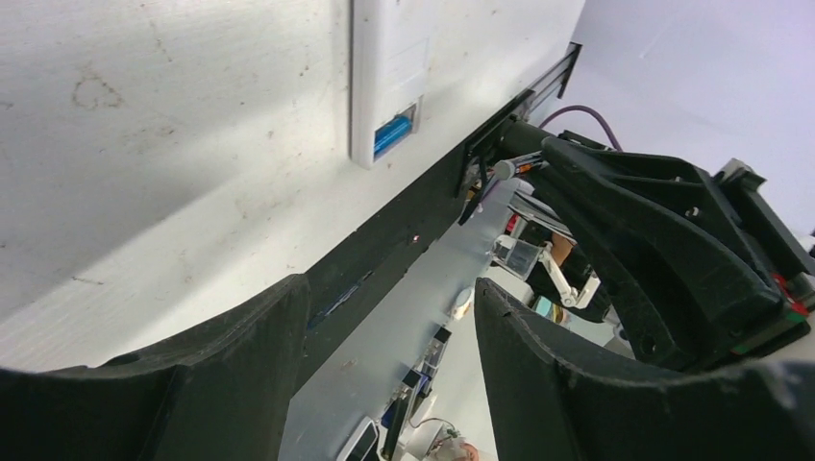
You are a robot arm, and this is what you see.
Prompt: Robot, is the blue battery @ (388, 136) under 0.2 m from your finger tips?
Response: yes

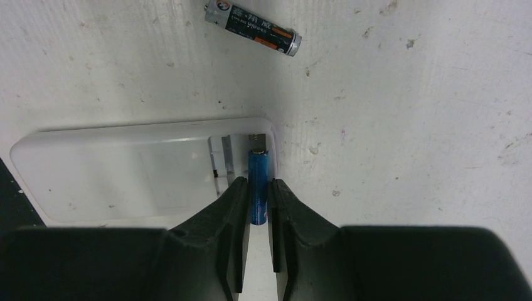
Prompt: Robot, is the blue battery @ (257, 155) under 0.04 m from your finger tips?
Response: yes

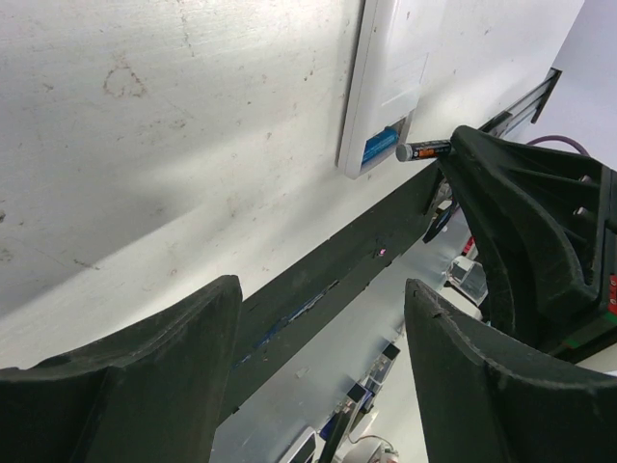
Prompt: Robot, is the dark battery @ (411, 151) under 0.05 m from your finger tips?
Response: no

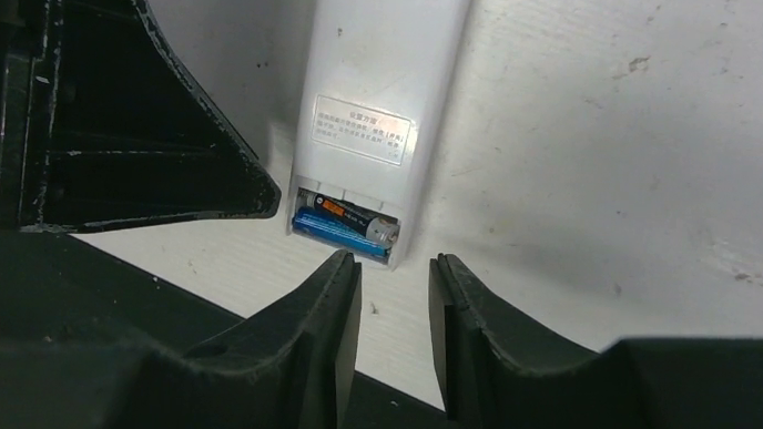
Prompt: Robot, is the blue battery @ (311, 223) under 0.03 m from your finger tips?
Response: no

